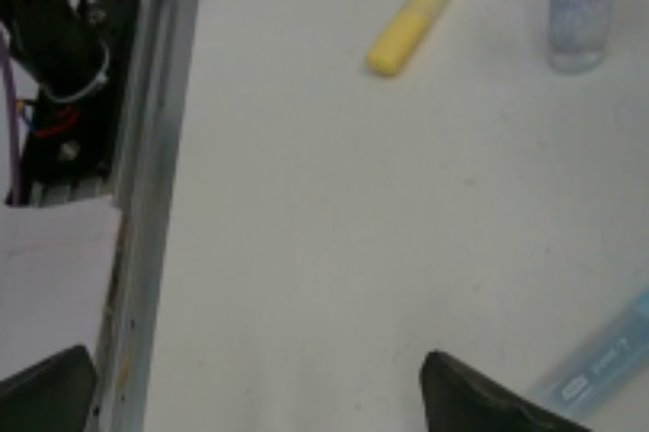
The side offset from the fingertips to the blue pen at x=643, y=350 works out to 168 mm to the right.
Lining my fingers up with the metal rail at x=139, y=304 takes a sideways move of 94 mm to the left.
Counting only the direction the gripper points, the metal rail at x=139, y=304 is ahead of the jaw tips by 175 mm.
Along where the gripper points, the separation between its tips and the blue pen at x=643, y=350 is 67 mm.
